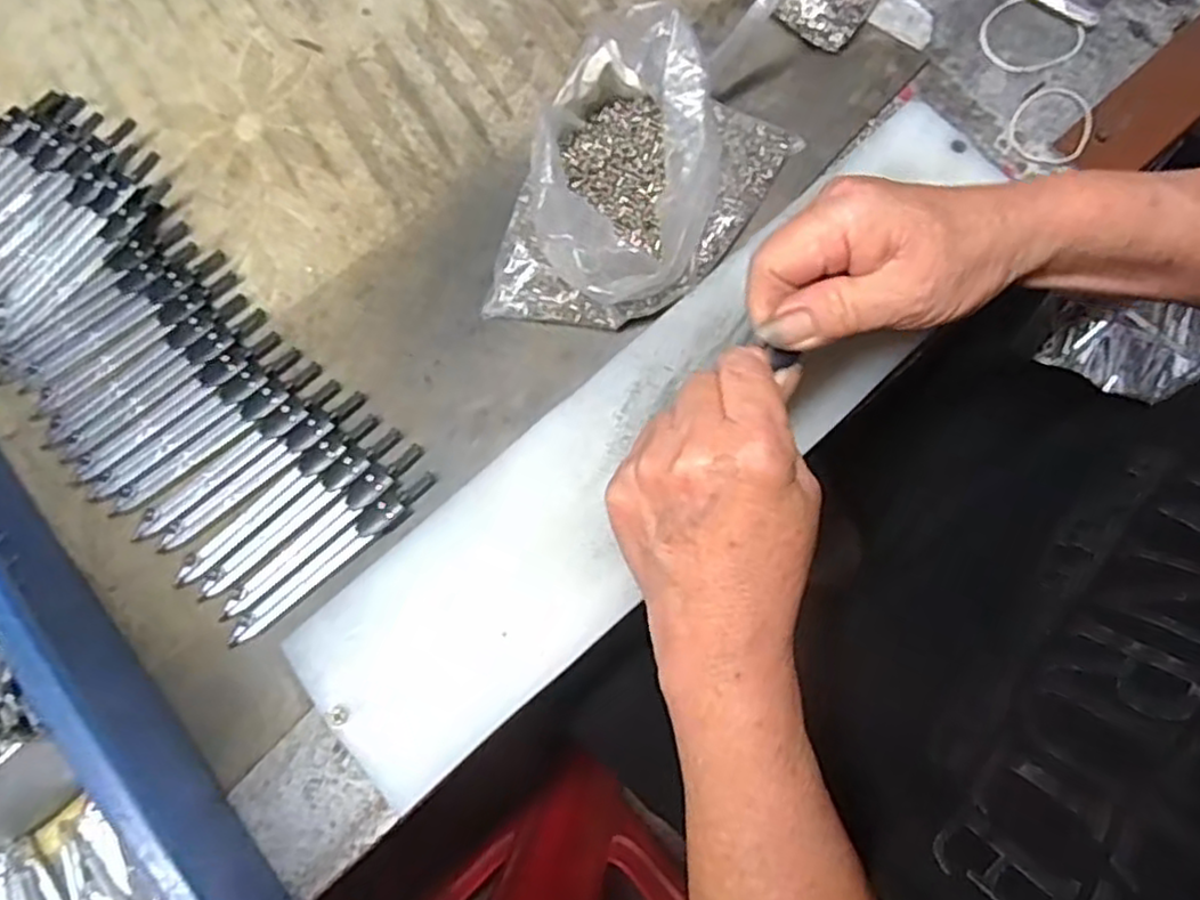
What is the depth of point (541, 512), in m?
0.363
